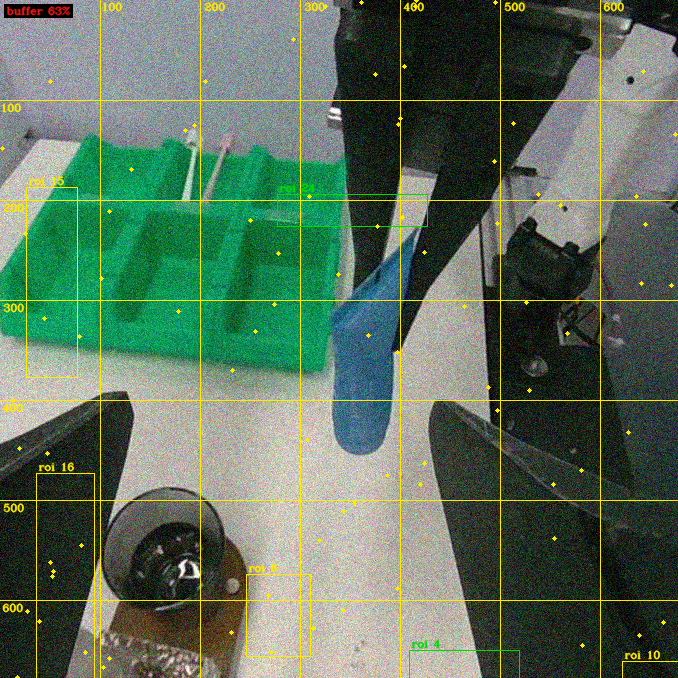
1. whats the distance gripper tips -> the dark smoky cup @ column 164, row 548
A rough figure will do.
0.32 m
